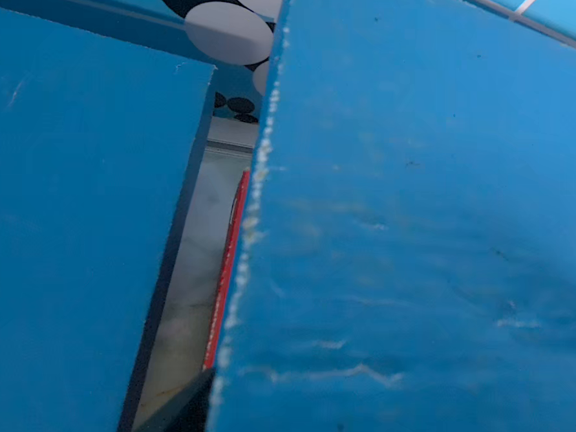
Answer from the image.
The nearer to the camera, of pixel (48,257) and pixel (415,261), is pixel (415,261).
The distance separating pixel (313,84) and pixel (456,293) is roughly 2 inches.
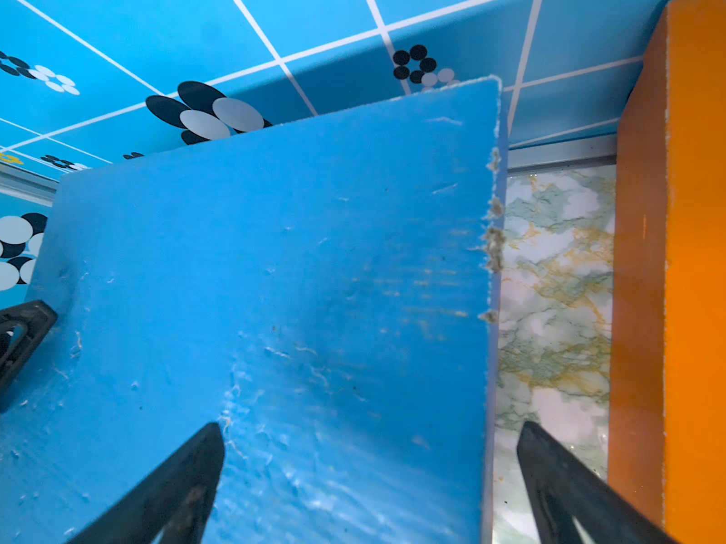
The nearer to the camera, of pixel (187,186) and pixel (153,503), is pixel (153,503).
The distance separating pixel (153,503) and pixel (128,143) is roughly 19 inches.
